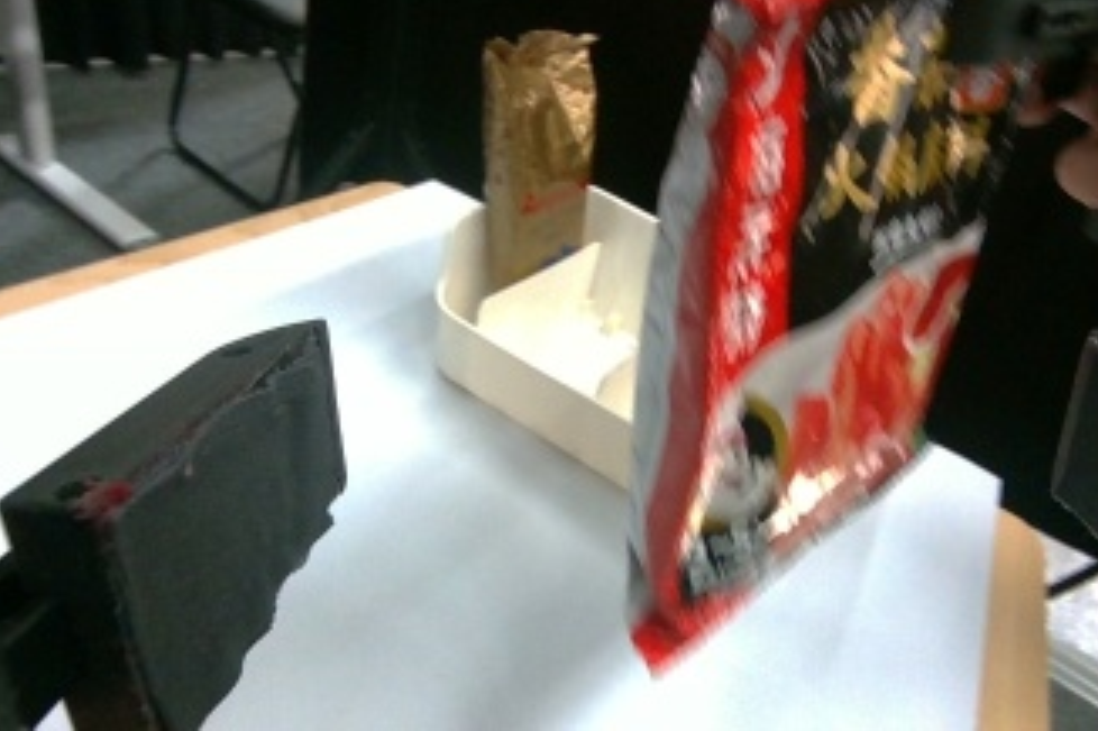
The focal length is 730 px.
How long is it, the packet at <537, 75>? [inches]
5.2
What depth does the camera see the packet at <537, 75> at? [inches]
15.4
